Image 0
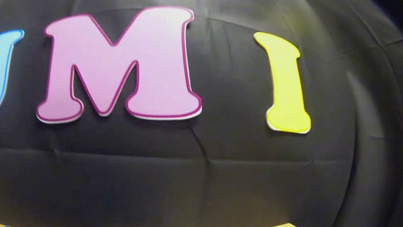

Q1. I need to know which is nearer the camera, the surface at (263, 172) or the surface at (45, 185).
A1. surface at (45, 185)

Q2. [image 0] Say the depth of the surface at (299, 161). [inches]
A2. 19.5

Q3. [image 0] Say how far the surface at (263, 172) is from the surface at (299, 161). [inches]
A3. 5.4

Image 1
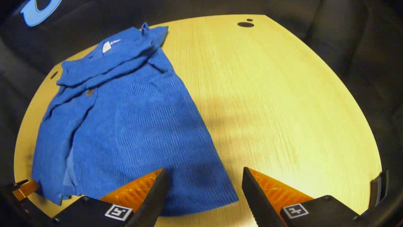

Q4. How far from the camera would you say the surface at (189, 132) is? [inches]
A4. 8.1

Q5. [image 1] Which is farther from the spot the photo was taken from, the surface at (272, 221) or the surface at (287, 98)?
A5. surface at (287, 98)

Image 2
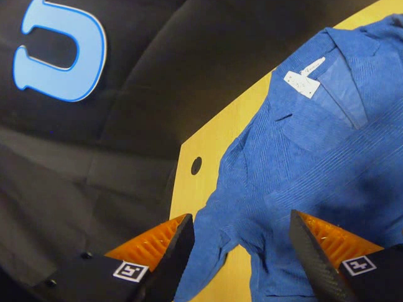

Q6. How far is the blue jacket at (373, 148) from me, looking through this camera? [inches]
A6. 5.5

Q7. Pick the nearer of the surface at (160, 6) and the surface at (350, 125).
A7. surface at (350, 125)

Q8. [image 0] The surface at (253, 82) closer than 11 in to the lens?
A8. nope

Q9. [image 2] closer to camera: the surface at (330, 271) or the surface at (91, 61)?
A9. surface at (330, 271)

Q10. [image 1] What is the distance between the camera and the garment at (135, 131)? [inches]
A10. 8.4

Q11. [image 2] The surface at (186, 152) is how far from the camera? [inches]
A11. 24.2

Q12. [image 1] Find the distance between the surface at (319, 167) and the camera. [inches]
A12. 6.1

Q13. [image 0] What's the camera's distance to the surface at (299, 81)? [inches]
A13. 21.0

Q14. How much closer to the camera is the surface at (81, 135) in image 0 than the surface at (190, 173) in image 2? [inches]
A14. 8.1

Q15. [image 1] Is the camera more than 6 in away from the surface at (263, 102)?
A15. yep

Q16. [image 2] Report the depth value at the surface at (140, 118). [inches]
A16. 21.7

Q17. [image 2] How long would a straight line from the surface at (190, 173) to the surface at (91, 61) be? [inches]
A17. 16.3

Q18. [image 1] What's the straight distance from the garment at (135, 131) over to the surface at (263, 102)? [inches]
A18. 8.2

